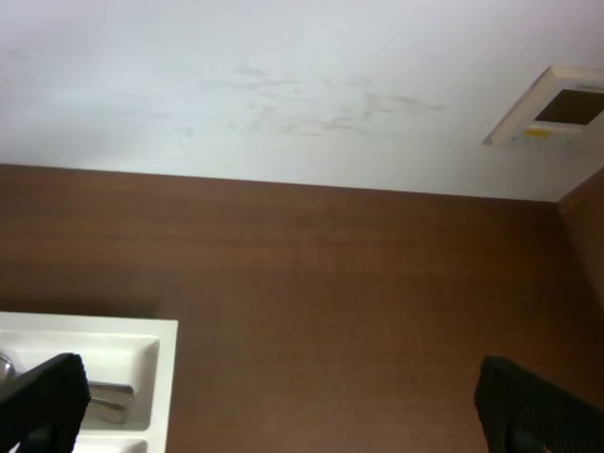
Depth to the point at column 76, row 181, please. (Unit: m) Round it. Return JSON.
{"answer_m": 0.57}
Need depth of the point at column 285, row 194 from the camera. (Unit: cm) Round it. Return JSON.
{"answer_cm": 64}
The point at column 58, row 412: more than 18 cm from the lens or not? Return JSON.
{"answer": false}
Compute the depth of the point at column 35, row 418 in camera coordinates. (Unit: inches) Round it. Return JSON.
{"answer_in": 3}
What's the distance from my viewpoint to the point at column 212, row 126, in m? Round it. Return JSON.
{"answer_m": 0.53}
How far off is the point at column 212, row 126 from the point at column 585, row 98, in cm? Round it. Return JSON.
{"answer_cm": 47}
